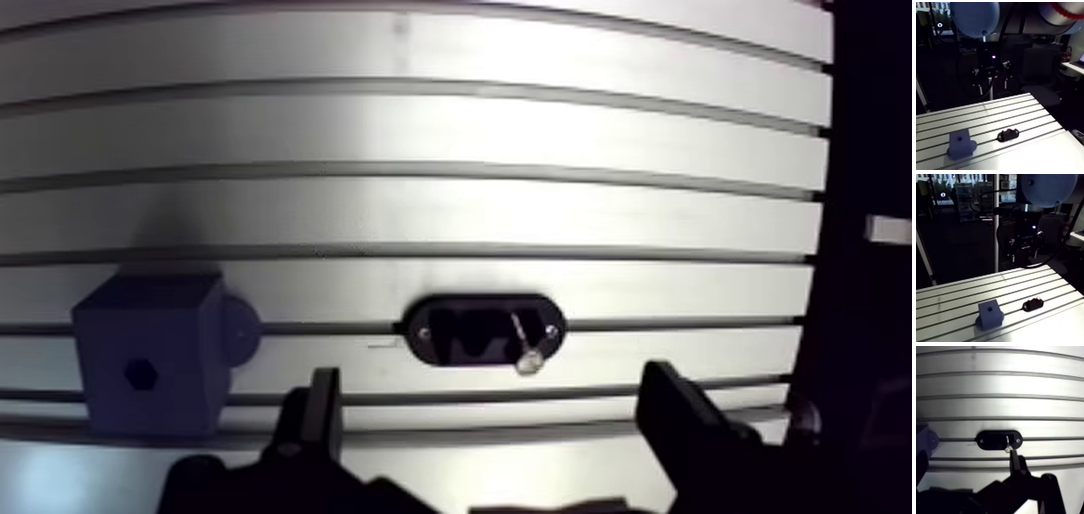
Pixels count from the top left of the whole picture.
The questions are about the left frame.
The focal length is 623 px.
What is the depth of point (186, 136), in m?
0.34
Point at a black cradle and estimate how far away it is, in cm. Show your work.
Location: (446, 330)
Edges: (399, 330), (567, 330)
Size in pixels = 567 - 399 = 168 px
Actual size: about 10.8 cm
Depth = focal length * actual size / size in pixels = 623 * 10.8 / 168 = 40.1 cm
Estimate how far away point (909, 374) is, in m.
1.59
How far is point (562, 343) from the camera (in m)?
0.39
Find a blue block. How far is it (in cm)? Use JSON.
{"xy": [178, 348], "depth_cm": 31.3}
